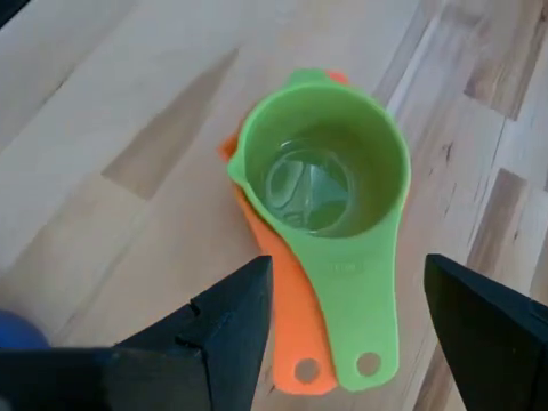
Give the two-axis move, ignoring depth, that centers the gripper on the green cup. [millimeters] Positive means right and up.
(-10, +2)
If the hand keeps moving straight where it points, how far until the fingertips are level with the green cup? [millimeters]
120
